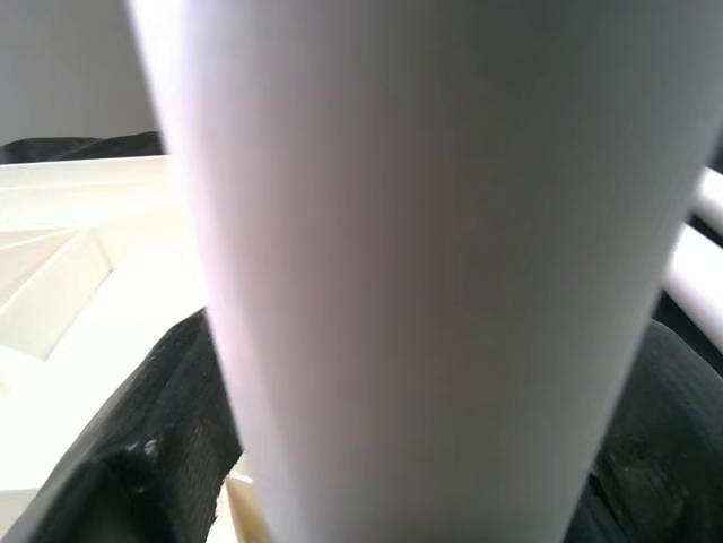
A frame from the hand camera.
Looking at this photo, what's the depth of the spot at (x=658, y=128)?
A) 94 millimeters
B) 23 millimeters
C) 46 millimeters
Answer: C
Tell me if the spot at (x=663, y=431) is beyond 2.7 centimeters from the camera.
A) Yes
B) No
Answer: A
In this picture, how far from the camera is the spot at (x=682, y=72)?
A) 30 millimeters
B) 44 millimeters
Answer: B
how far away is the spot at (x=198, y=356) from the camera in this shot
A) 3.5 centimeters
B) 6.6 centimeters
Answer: B
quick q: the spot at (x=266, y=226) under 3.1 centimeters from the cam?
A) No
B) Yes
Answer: A
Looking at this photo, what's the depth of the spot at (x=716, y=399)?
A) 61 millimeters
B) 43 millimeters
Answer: A
